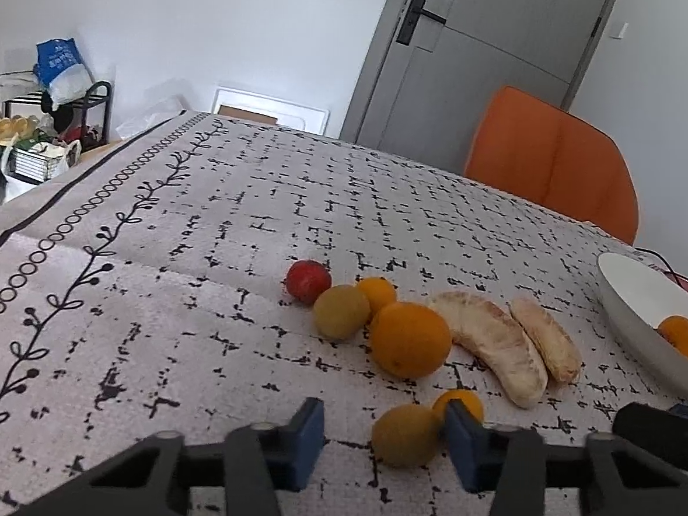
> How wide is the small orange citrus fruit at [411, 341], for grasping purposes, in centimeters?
About 3.8 cm, judging by the image.
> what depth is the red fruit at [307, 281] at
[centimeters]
It's 21.9 cm away.
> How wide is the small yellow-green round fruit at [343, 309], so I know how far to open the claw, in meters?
Looks like 0.028 m.
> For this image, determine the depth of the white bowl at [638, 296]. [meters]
Close to 0.393 m.
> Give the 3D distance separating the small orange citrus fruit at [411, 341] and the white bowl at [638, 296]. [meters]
Best guess: 0.318 m.
